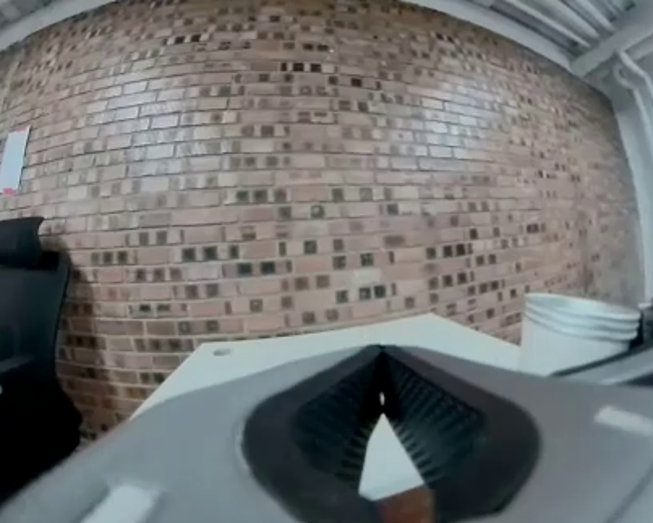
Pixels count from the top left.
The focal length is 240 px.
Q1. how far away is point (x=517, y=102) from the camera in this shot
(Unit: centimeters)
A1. 87.9 cm

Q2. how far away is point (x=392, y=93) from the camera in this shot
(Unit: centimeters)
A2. 80.0 cm

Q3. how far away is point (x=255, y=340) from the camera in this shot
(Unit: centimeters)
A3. 76.1 cm

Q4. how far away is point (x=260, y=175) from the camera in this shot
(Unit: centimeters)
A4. 76.4 cm

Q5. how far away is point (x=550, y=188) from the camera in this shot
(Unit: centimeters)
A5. 91.6 cm

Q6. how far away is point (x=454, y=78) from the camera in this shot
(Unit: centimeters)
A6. 82.9 cm

